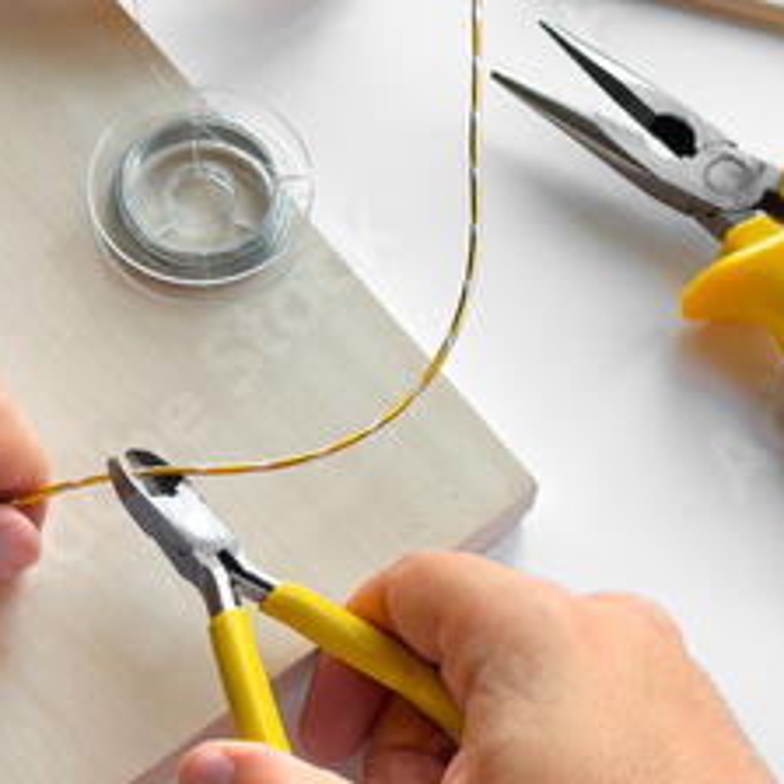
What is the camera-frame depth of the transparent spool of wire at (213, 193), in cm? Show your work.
Edges: (85, 193), (313, 193)
True size across the line of sight ≈ 5.0 cm
Size in pixels = 313 − 85 = 228 px
Focal length ≈ 2790 px
Distance from the camera = focal length × true size ÷ size in pixels = 2790 × 5.0 ÷ 228 = 61.2 cm
